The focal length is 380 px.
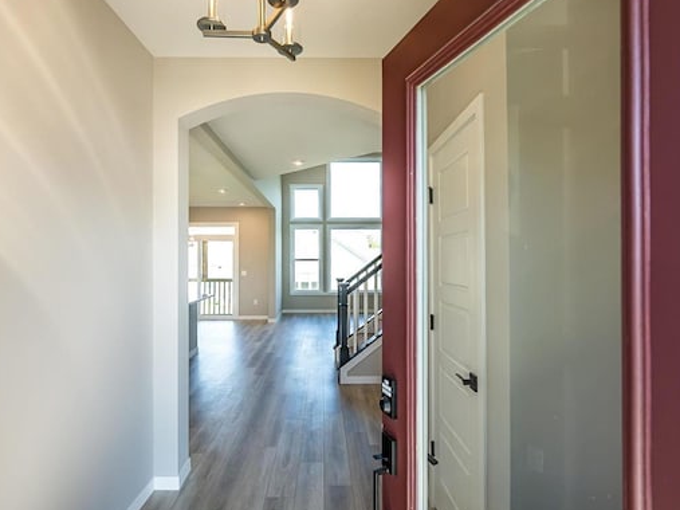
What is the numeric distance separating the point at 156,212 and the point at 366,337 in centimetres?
339

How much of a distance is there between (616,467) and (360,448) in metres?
2.12

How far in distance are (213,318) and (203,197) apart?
119 inches

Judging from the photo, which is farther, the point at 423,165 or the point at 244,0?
the point at 244,0

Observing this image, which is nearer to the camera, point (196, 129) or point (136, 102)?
point (136, 102)

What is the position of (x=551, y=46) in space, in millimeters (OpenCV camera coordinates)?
(748, -746, 1415)

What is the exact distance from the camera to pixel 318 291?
976 cm

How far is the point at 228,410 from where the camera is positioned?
3662 millimetres

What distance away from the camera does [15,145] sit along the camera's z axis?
1172mm

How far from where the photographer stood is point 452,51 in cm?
111

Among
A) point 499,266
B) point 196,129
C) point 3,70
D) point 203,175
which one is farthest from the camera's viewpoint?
point 203,175

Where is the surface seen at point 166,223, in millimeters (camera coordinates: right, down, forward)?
(-1071, -196, 2260)

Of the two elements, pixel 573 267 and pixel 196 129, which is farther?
pixel 196 129

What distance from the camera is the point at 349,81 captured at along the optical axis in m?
2.37

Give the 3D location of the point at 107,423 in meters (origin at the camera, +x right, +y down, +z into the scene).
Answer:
(-1.13, 0.82, 1.78)

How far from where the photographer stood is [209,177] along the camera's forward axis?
5673mm

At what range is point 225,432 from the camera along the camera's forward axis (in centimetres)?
318

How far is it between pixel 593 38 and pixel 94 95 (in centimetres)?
191

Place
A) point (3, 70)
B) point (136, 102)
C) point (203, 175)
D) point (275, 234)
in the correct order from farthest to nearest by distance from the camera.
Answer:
point (275, 234) → point (203, 175) → point (136, 102) → point (3, 70)

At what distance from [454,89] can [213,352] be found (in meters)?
5.47

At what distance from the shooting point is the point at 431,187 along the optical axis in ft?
4.84

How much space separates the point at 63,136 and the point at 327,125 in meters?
3.03

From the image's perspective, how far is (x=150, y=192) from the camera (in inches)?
87.3
